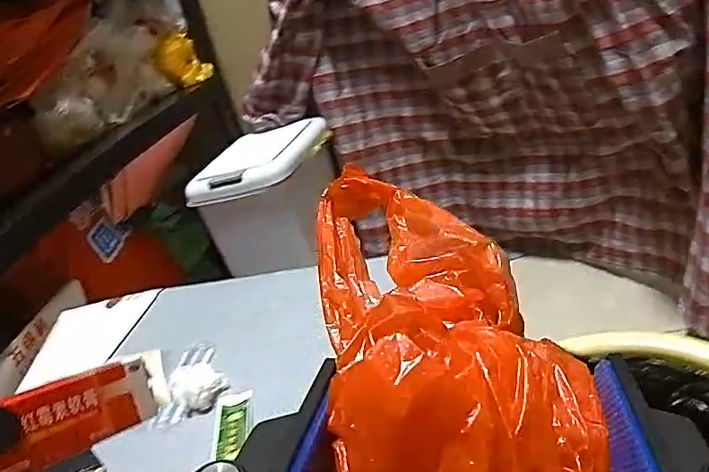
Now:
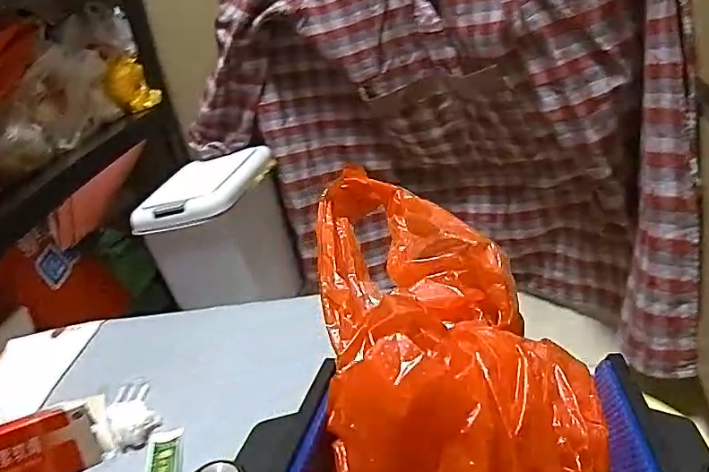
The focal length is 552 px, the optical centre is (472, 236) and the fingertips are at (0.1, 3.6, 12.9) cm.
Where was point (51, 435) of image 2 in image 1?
[107, 388]
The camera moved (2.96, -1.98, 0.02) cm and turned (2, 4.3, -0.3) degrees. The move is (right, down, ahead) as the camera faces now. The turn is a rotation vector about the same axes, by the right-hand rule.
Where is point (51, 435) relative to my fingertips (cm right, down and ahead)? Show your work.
Same point in image 1: (107, 388)
Lens distortion: too large to triangulate
Estimated depth: about 19.3 cm
Right of the camera: about -20.1 cm
Down from the camera: about 9.5 cm
Offset = (right, down, depth) - fingertips = (-20.1, 9.5, 19.3) - (0.1, 3.6, 12.9) = (-20.2, 5.9, 6.4) cm
Between the fingers? no
